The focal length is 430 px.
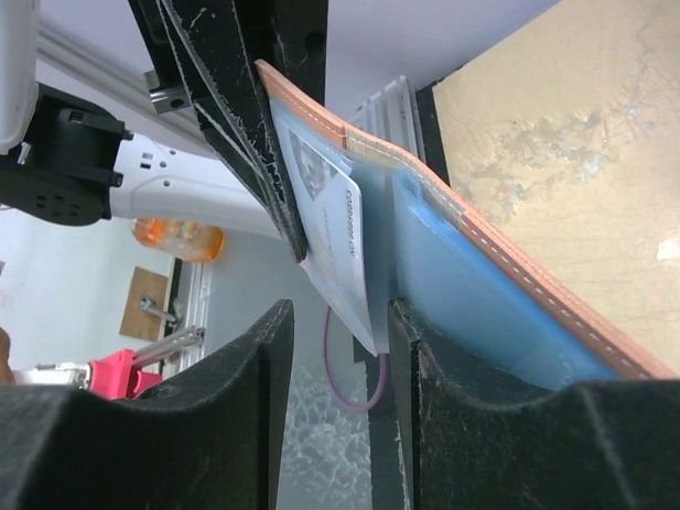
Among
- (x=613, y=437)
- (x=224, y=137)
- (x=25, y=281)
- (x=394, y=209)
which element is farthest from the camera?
(x=25, y=281)

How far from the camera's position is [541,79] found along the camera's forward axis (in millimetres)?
494

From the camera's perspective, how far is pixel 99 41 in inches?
23.12

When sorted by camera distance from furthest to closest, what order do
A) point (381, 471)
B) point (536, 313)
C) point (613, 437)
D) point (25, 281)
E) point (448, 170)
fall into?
point (25, 281), point (448, 170), point (381, 471), point (536, 313), point (613, 437)

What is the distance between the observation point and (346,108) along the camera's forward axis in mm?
712

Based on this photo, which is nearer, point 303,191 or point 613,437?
point 613,437

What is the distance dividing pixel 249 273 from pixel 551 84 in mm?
557

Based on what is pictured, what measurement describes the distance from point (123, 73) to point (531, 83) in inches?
21.94

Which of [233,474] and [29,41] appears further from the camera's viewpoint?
[29,41]

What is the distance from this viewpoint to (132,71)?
2.069 feet

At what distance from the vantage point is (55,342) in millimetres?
2278

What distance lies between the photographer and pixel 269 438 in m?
0.098

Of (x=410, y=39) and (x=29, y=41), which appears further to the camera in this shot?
(x=410, y=39)

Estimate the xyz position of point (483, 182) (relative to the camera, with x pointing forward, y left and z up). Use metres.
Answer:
(0.505, -0.168, 0.085)

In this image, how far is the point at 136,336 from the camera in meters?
2.590

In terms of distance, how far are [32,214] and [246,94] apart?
0.311m

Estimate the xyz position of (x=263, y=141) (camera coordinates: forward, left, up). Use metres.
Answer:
(0.155, 0.027, 0.041)

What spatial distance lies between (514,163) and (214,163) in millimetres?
324

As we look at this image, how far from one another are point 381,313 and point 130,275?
9.423 ft

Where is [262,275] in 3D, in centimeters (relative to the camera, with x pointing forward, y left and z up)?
(75.6, 13.4, -3.6)

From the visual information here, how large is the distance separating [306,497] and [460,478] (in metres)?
0.536

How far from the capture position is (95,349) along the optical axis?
2398 mm

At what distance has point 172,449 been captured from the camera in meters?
0.051
